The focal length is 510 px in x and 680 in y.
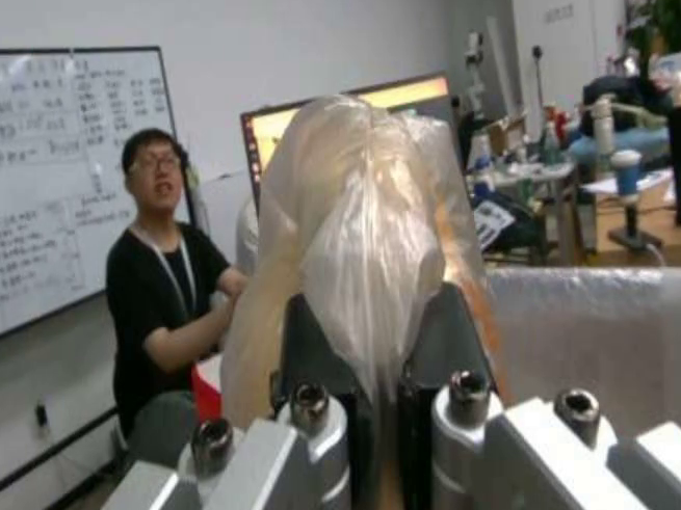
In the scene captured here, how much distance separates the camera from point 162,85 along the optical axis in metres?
2.68

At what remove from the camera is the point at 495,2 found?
532.6cm

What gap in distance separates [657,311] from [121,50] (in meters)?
2.64

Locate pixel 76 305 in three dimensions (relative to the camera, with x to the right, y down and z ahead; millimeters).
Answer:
(-1223, 177, 2294)

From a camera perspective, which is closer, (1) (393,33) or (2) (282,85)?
(2) (282,85)

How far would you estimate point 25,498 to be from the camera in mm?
2253

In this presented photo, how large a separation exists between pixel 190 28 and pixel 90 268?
4.056 feet

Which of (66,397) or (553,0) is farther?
(553,0)

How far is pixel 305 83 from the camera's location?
12.327 ft

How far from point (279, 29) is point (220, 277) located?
81.37 inches

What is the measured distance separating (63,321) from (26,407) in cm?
33.0

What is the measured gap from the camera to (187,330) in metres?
1.60

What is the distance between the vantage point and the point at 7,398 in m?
2.20

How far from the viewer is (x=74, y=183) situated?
7.456 ft

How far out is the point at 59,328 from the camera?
7.846 feet

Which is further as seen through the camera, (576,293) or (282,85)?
(282,85)

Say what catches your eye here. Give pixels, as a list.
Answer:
- bun (361,237)

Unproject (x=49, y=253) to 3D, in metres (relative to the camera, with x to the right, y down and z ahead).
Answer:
(-1.286, -0.003, 2.178)
